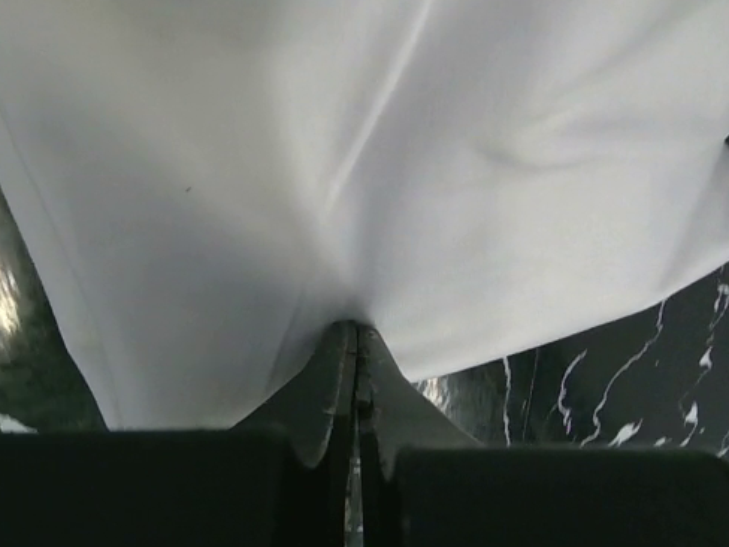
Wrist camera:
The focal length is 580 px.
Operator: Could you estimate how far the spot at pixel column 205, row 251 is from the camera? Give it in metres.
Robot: Around 0.125m.
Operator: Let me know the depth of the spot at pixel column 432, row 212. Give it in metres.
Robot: Around 0.136m.
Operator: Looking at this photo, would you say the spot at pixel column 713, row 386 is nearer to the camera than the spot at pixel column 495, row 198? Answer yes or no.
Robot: No.
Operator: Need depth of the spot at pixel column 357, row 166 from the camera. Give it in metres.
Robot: Around 0.126m.
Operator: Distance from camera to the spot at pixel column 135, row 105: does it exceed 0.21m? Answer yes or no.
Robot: No.
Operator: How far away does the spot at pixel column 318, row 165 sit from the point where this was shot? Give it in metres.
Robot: Around 0.123m.
